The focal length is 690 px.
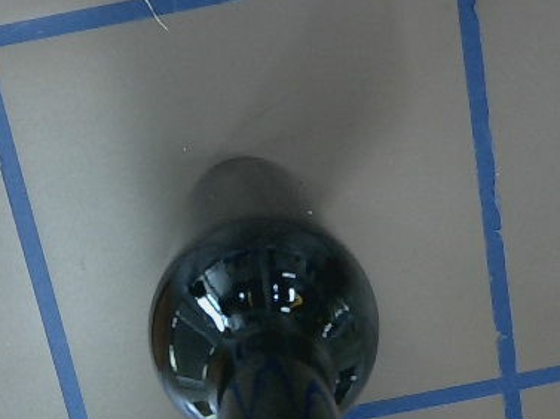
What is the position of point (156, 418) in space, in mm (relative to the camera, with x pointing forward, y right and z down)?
(381, -68, 116)

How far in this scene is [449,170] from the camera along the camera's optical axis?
360 millimetres

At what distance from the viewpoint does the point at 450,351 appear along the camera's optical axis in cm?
38.5

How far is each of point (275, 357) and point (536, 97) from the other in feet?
0.79

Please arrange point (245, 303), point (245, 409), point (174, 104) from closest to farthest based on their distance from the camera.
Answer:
point (245, 409) < point (245, 303) < point (174, 104)

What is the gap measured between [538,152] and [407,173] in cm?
6.9

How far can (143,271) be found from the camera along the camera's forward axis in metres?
0.36

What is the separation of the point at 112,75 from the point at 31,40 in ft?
0.14

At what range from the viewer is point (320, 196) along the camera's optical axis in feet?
1.18

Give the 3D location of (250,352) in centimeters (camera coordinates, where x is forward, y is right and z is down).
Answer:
(18.5, -0.8, 3.8)

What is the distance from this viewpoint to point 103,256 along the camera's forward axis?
35.7 centimetres

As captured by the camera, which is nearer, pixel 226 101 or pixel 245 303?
pixel 245 303

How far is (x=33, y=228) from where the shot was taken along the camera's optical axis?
350 millimetres

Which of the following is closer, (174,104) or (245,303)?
(245,303)

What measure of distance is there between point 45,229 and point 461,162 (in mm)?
218

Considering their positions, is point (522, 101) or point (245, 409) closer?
point (245, 409)

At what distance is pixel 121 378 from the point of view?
37.4 cm

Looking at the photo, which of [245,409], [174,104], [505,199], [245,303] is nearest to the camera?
[245,409]

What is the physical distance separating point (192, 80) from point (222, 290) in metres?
0.16

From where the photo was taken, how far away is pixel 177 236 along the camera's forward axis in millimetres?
357

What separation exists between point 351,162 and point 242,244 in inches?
6.16

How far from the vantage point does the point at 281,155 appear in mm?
351

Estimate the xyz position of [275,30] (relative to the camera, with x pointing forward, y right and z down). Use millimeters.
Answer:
(337, -2, -88)
